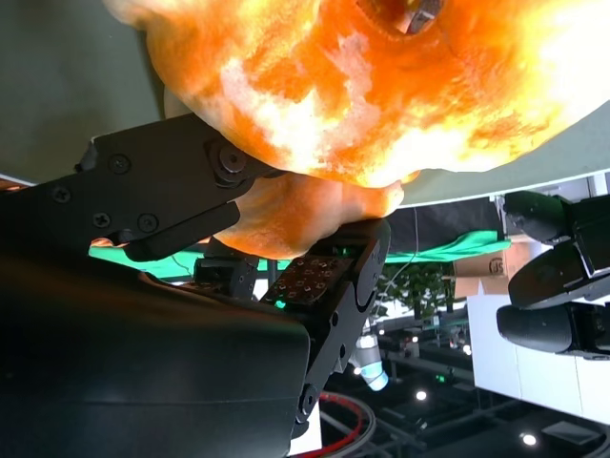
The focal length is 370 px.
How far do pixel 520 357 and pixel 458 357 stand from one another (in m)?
4.363

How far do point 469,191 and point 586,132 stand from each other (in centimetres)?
4.8

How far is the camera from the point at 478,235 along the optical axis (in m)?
1.149

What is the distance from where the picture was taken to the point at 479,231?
115.0cm

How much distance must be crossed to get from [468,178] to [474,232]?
106.8 cm

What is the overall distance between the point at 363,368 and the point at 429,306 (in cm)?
398.0

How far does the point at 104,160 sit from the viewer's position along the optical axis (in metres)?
0.067

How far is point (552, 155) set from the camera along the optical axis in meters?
0.142

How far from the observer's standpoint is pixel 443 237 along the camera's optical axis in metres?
1.102

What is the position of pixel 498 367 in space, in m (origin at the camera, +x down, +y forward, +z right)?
(0.976, 2.563, 1.316)

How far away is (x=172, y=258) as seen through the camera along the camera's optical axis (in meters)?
0.799

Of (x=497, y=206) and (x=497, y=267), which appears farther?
(x=497, y=267)

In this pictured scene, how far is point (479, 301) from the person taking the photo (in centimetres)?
268.0

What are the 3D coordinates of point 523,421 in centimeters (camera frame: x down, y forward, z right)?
(242.0, 458.5, 268.3)

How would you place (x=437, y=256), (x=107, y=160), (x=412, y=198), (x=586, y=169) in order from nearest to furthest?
(x=107, y=160) → (x=586, y=169) → (x=412, y=198) → (x=437, y=256)

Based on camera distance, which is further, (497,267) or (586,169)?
(497,267)

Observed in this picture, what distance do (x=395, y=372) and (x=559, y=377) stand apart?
4.847 metres

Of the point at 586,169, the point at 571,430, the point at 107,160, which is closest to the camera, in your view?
the point at 107,160

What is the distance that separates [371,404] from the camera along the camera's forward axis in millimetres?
5980

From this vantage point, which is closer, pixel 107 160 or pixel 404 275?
pixel 107 160

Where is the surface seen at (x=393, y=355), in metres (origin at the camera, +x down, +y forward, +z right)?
(2.451, 7.109, 1.609)

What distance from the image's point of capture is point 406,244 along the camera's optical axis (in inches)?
41.52

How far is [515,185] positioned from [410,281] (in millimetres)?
4735
